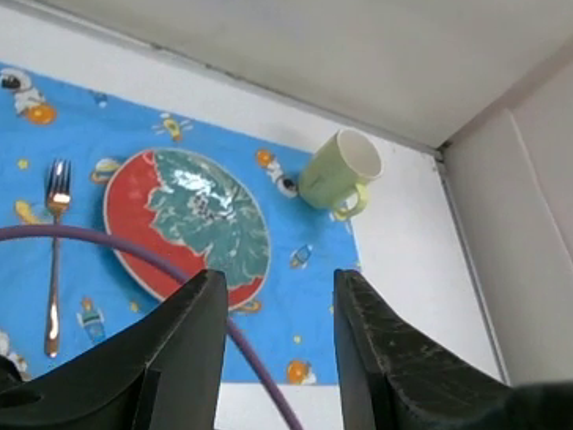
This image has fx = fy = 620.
So how far away from us is the surface at <510, 5> in this picture? About 924 millimetres from the camera.
I'd like the distance from the camera to the surface at <112, 35>. The camera is 831 millimetres from the surface at <112, 35>.
is the surface at <207, 328> further away than 50 millimetres from cam
Write 1 for yes and 0 for no. 1
The surface at <106, 126> — depth? Estimated at 746 millimetres.
Camera-to-surface at <156, 315> range? It's roughly 108 millimetres from the lens.
